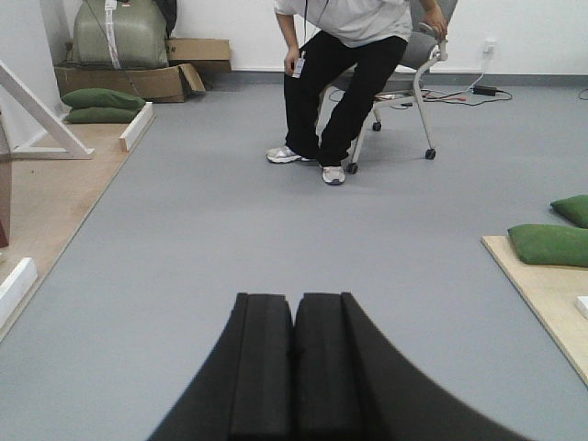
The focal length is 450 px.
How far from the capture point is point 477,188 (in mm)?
2244

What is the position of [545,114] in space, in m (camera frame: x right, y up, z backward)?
(1.825, 0.659, -3.318)

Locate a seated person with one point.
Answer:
(340, 83)

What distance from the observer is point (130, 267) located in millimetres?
1631

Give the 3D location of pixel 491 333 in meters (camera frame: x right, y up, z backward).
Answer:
(0.603, -0.388, -1.388)

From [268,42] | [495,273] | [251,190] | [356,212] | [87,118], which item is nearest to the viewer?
[495,273]

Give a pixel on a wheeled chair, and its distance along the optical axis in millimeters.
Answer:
(417,75), 2271 millimeters

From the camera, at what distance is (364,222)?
6.374 feet

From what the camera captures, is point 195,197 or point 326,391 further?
point 195,197

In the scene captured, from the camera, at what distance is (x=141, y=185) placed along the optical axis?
86.59 inches

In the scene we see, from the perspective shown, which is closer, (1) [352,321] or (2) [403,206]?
(1) [352,321]

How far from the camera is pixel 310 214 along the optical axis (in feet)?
6.544

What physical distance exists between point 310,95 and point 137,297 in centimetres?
129.6

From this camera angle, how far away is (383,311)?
145.8cm

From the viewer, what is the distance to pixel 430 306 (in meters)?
1.489

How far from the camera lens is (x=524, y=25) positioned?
3.708 m

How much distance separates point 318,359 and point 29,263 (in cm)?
164.4

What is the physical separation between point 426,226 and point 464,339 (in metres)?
0.643

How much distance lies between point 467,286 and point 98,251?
134.1 centimetres
